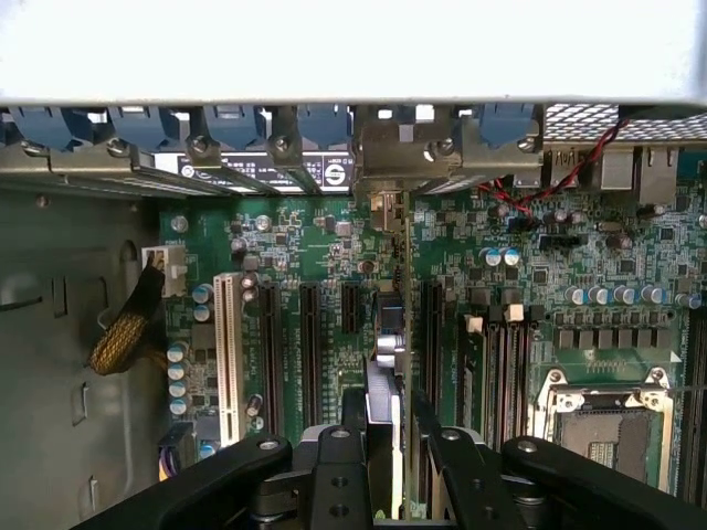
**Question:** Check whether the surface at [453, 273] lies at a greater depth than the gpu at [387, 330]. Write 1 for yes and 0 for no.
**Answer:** 1

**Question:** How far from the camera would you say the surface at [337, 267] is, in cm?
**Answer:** approx. 22.1 cm

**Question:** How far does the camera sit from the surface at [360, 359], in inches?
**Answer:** approx. 8.9 in

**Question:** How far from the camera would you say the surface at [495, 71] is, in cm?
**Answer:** approx. 6.6 cm

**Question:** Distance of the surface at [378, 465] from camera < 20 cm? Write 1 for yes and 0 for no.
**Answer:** 1

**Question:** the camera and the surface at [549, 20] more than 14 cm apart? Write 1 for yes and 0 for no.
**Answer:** 0

